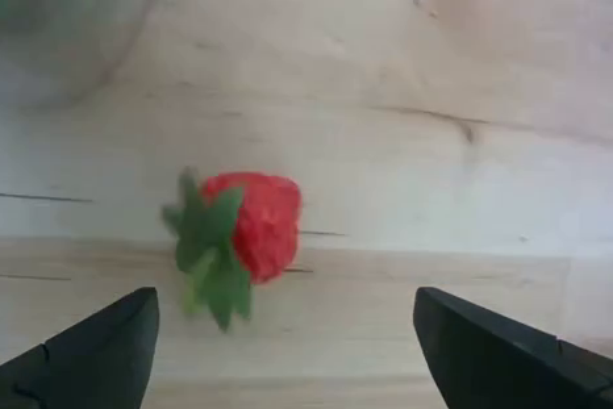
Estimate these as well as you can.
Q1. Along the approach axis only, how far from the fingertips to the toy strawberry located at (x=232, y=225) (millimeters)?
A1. 21 millimeters.

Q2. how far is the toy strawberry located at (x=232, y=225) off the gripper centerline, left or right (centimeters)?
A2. Left: 1.8 centimeters.

